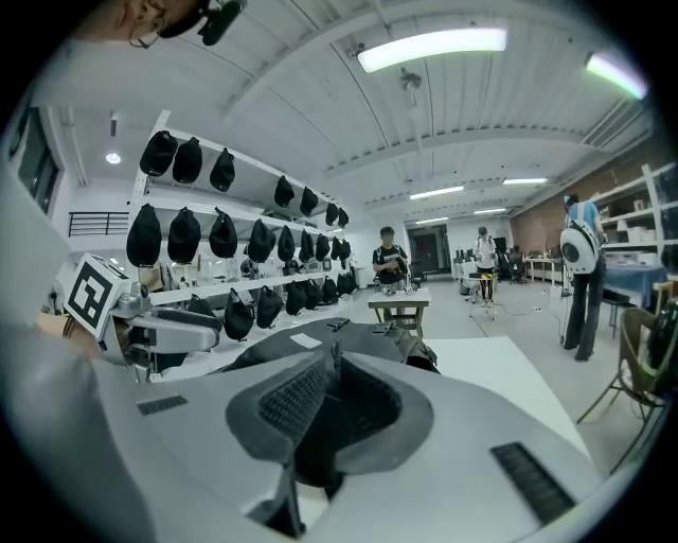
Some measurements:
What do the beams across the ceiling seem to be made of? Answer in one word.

Metal

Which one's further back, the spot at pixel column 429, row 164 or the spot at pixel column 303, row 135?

The spot at pixel column 429, row 164

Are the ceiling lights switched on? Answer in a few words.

Yes, they are on.

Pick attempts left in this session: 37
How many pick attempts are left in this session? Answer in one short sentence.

There are 37 pick attempts left.

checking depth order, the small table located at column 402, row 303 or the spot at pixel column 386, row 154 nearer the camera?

The small table located at column 402, row 303

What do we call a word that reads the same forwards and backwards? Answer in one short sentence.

It is called a palindrome.

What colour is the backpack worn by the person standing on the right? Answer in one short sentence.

The backpack is mostly white.

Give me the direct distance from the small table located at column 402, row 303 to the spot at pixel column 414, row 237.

15.1 ft

